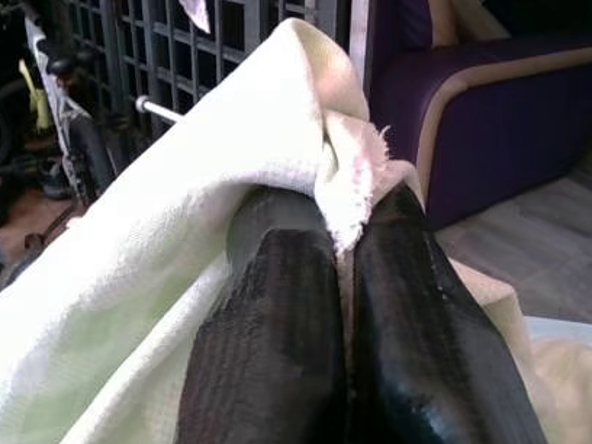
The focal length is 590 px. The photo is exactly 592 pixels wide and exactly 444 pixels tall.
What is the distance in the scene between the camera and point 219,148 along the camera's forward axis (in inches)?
3.65

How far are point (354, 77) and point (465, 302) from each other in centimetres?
5.2

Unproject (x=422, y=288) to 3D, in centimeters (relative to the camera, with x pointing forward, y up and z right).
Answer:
(6.6, -0.7, 1.4)

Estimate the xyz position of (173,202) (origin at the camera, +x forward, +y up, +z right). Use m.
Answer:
(0.094, 0.003, -0.020)

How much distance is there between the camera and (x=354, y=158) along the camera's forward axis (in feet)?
0.27

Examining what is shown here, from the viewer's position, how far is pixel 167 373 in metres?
0.10

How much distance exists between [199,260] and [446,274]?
4.5cm

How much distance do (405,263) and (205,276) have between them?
42 millimetres

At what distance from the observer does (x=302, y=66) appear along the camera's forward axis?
96 mm

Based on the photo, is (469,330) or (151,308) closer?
(469,330)

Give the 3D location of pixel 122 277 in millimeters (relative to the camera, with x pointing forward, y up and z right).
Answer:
(99, -9, -29)

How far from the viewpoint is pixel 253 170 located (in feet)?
0.28

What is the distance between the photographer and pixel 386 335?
6.3 cm

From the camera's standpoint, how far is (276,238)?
0.241ft

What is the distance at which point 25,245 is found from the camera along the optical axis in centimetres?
152.3

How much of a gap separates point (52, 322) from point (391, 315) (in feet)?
0.21

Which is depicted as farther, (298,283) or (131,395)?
(131,395)

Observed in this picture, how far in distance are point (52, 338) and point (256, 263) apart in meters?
0.05

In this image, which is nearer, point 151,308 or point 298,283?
point 298,283

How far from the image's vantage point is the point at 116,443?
0.10 meters

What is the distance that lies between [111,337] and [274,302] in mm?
50
